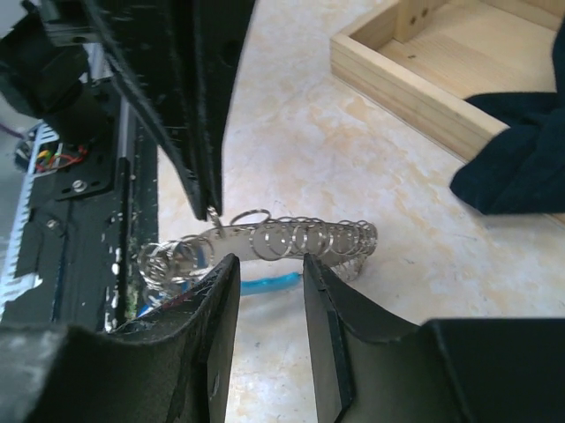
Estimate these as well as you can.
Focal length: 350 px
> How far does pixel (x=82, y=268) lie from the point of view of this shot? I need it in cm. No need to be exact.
Around 35 cm
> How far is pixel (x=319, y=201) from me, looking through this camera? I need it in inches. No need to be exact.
Around 14 in
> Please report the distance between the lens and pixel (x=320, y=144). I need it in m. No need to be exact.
Around 0.38 m
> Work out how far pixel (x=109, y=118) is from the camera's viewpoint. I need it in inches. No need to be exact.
Around 17 in
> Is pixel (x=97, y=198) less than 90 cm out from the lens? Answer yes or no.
Yes
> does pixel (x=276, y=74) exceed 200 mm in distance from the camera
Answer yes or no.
Yes
